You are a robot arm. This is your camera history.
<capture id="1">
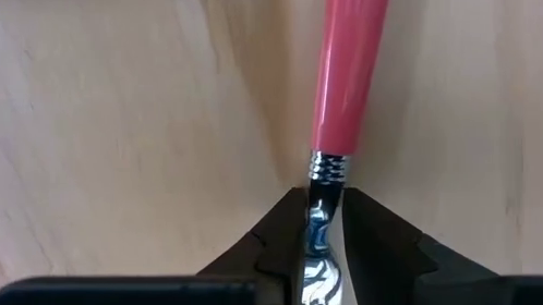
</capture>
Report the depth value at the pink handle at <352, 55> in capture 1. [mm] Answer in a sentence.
The camera is 88 mm from the pink handle at <352, 55> in capture 1.
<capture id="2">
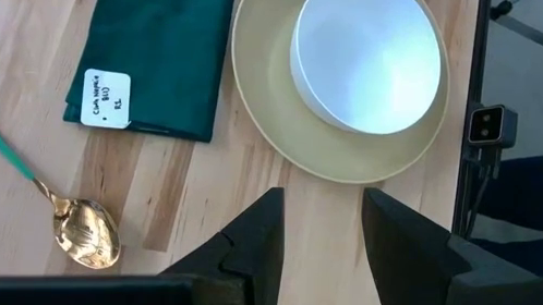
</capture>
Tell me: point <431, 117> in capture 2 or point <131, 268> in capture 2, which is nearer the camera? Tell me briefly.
point <131, 268> in capture 2
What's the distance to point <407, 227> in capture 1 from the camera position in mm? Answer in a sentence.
Point <407, 227> in capture 1 sits about 76 mm away.
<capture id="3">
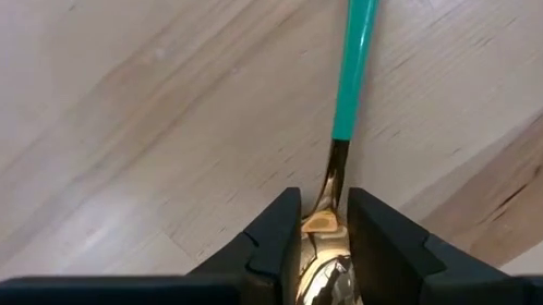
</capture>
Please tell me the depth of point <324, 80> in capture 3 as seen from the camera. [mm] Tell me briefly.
Approximately 101 mm.
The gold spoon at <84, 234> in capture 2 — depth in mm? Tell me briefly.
About 293 mm.
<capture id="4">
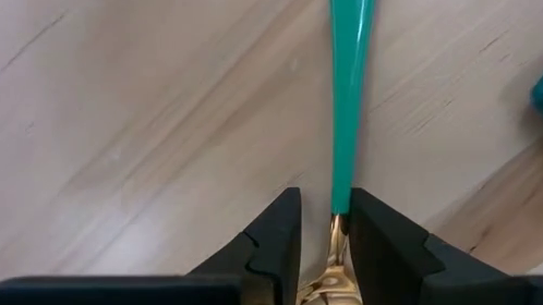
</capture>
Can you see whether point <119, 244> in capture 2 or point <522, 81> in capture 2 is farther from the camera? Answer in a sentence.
Point <522, 81> in capture 2 is deeper.
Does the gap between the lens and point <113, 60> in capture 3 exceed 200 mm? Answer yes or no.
no
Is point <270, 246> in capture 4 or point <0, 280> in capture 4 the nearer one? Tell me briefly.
Going with point <270, 246> in capture 4.
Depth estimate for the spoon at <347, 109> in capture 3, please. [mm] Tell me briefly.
Looks like 99 mm.
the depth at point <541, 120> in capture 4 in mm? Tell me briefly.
Approximately 99 mm.
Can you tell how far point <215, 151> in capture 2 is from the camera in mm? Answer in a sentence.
Its depth is about 344 mm.
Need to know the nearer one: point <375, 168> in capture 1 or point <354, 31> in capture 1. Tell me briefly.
Looks like point <354, 31> in capture 1.
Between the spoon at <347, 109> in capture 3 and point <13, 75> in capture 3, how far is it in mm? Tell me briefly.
About 94 mm apart.
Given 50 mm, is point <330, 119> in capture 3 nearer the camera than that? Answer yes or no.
no
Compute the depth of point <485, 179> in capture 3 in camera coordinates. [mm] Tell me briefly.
109 mm from the camera.
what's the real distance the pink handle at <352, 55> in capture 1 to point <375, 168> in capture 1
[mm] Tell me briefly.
Close to 39 mm.
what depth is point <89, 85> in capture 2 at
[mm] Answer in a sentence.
I'd say 304 mm.
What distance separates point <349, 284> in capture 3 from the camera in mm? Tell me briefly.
About 109 mm.
